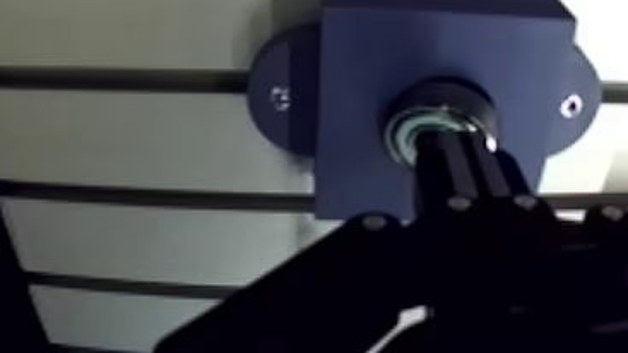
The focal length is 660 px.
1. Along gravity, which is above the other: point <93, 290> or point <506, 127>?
point <506, 127>
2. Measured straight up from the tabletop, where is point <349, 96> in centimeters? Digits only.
2.6
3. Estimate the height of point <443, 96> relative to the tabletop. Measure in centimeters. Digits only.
3.1
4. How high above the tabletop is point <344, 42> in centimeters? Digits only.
2.5
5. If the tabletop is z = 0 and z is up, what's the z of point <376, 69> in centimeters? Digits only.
2.5
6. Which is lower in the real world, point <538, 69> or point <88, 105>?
point <88, 105>
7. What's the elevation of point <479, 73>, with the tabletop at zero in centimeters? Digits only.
2.5
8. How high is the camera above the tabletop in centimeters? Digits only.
19.4
